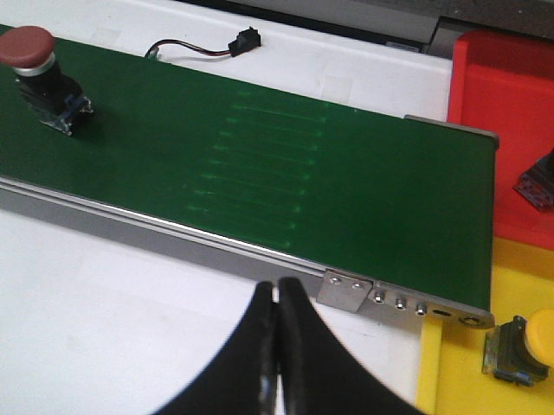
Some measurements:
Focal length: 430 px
Q: Please state whether the red button at (26, 45) is down or up from the yellow button at (539, 330) in the image frame.
A: up
Q: Where is the red button at (26, 45) vertically in the frame compared to the yellow tray at (453, 386), up or down?
A: up
Q: Direction check: does moving the yellow tray at (453, 386) to the red button at (26, 45) mean going left or right in the image?
A: left
Q: which direction should the gripper slide sideways so it gets closer to the yellow button at (539, 330)?
A: right
